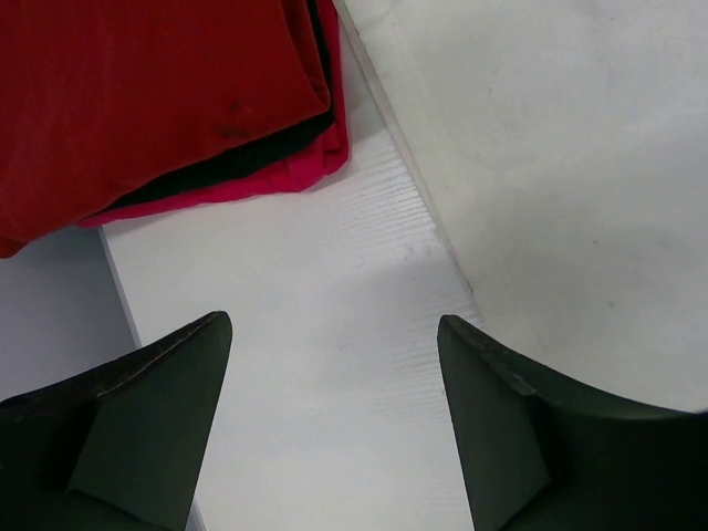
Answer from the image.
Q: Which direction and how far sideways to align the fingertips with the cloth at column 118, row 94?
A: Left: 9.8 cm
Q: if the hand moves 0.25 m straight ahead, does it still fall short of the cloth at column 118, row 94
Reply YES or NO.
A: NO
